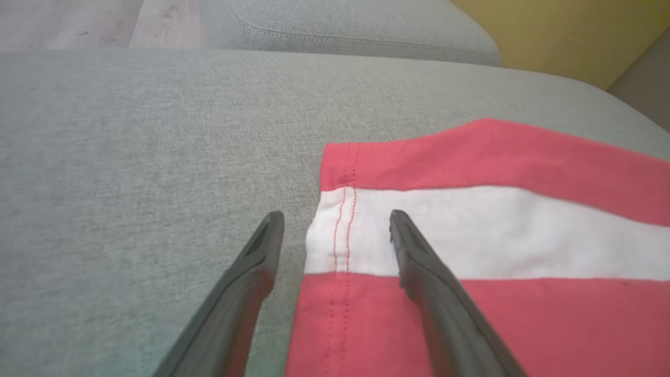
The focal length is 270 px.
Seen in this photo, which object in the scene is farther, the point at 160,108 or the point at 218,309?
the point at 160,108

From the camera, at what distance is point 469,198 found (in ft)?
0.433

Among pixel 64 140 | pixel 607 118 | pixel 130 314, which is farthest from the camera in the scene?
pixel 607 118

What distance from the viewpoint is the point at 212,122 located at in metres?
0.157

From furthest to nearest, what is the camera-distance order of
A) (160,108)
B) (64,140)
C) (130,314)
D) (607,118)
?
(607,118), (160,108), (64,140), (130,314)

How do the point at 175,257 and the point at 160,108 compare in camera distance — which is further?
the point at 160,108

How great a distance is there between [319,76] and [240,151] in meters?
0.114

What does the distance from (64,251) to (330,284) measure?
0.332ft

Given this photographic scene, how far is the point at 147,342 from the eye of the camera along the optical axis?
0.272 feet

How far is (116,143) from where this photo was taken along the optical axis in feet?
0.435

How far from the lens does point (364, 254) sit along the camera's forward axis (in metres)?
0.111

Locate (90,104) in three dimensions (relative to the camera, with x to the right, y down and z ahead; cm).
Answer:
(-14.0, -4.8, 15.0)

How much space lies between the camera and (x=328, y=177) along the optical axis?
0.456 ft

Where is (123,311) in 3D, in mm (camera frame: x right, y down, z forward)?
(-72, 42, 87)

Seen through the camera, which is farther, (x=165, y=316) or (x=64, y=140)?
(x=64, y=140)

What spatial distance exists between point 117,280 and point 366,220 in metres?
0.099

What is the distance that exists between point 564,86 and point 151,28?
1.246 meters

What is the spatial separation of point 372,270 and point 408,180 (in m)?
0.055

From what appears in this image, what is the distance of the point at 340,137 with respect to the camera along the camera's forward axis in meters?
0.168

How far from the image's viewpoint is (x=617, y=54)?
0.540 meters

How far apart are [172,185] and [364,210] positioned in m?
0.090

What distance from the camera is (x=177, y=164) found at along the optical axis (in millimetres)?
131

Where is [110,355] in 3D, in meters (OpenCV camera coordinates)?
(-0.071, 0.053, 0.079)
